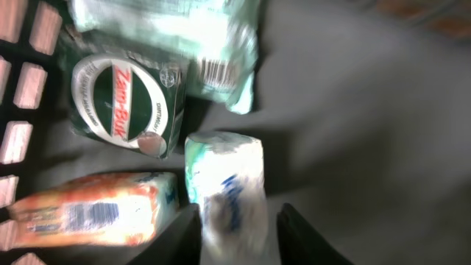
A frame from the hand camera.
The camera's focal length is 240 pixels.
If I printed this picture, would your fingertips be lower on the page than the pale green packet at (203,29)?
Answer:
Yes
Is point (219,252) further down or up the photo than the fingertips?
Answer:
Down
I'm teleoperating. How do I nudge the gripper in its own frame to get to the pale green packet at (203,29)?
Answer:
Left by 18 mm, up by 66 mm, forward by 71 mm
